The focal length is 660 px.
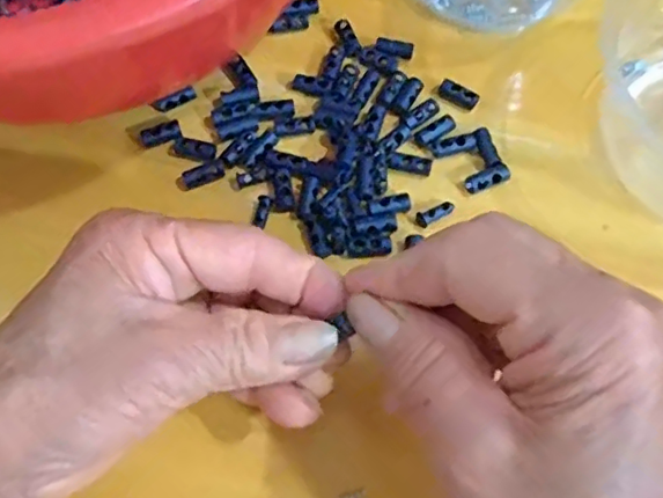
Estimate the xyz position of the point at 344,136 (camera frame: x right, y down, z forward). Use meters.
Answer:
(0.006, -0.050, 0.296)

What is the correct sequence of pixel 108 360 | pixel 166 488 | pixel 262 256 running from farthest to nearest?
pixel 166 488 > pixel 262 256 > pixel 108 360

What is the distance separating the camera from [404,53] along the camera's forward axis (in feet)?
1.042

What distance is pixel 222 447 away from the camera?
247mm

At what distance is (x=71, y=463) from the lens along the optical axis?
18.1cm

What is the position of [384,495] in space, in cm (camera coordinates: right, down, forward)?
(1.9, 8.9, 24.0)

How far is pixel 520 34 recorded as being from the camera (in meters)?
0.324

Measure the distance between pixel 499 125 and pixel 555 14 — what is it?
2.82 inches

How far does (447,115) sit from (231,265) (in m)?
0.144

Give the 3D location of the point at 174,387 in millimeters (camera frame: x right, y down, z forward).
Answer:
(-44, 39, 183)

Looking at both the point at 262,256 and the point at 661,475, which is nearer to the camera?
the point at 661,475

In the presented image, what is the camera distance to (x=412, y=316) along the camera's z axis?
0.194 meters

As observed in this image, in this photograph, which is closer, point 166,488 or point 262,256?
point 262,256

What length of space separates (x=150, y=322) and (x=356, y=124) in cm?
14.9

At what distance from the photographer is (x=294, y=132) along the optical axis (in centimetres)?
29.9

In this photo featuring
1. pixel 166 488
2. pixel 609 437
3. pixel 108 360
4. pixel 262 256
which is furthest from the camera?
pixel 166 488

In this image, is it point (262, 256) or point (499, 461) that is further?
point (262, 256)

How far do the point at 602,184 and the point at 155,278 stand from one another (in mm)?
199

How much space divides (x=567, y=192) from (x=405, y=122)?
0.077 metres

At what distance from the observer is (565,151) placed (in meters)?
0.298

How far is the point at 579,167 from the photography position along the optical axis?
0.295 meters

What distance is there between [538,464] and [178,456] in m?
0.140

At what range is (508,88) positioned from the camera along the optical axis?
0.313 metres
